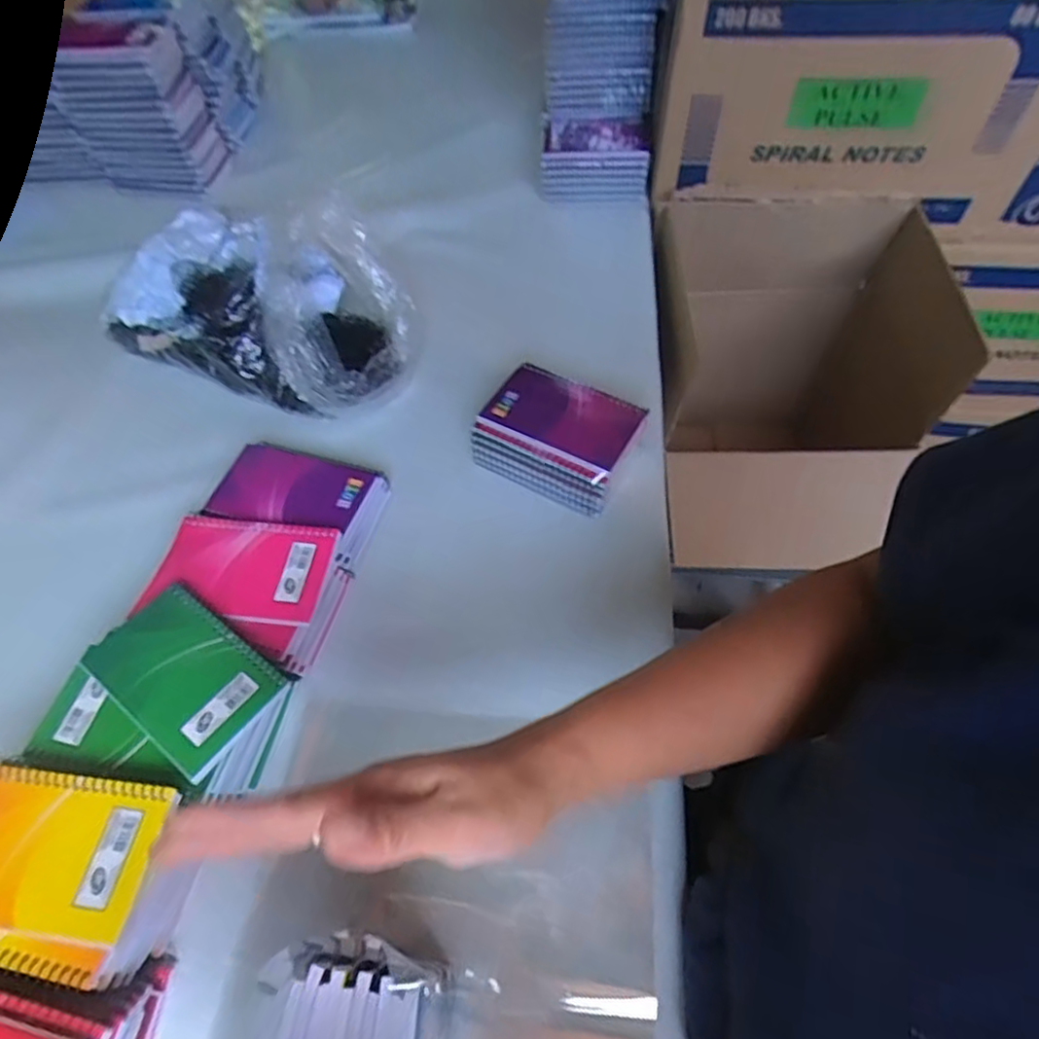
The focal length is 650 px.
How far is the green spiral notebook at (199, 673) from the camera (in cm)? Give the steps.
Edge pixels: (128, 618), (241, 731)
True size ≈ 11.1 cm
Size in the image = √((241 − 128)² + (731 − 618)²) = 160 px
Distance from the camera = focal length × true size ÷ size in the image = 650 × 11.1 ÷ 160 = 45.1 cm
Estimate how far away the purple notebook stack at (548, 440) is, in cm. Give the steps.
Edge pixels: (484, 405), (618, 466)
True size ≈ 13.3 cm
Size in the image = √((618 − 484)² + (466 − 405)²) = 147 px
Distance from the camera = focal length × true size ÷ size in the image = 650 × 13.3 ÷ 147 = 58.8 cm
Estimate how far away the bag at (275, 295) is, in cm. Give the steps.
Edge pixels: (105, 308), (412, 308)
True size ≈ 30.0 cm
Size in the image = 412 − 105 = 307 px
Distance from the camera = focal length × true size ÷ size in the image = 650 × 30.0 ÷ 307 = 63.5 cm
